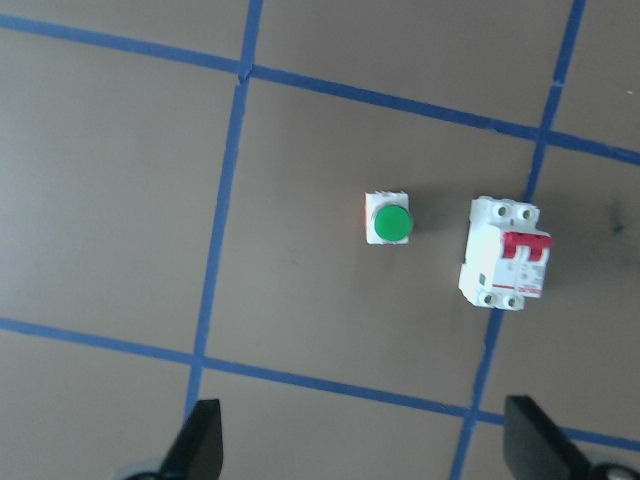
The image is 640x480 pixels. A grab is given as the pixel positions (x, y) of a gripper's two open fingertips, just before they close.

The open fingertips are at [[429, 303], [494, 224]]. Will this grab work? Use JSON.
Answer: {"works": false, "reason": "finger_hits_object"}

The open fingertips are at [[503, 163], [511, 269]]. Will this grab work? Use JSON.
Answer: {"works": false, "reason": "finger_hits_object"}

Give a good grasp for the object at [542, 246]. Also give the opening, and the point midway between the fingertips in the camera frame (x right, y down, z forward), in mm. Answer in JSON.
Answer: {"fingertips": [[444, 274], [549, 272]], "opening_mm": 86, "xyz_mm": [141, 30, 380]}

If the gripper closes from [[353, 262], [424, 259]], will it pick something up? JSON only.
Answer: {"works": false, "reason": "misses"}

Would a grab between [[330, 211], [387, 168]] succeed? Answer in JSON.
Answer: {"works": false, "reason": "misses"}

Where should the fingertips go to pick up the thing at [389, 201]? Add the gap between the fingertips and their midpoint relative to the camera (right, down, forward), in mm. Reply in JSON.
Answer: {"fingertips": [[353, 217], [420, 213]], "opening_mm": 54, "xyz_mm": [50, -17, 376]}

